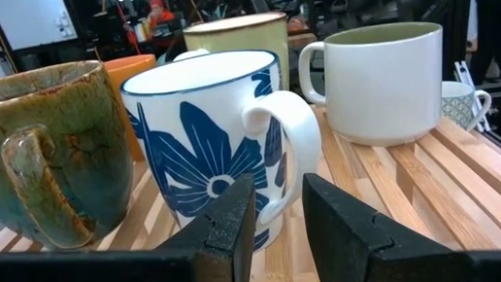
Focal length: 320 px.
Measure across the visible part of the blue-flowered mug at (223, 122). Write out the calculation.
Actual span ~ 12.5 cm
Endpoints: (196, 56), (273, 239)
Span in the image = sqrt((273 - 196)**2 + (239 - 56)**2) = 199 px
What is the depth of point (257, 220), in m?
0.173
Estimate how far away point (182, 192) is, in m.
0.161
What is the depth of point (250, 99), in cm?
14.3
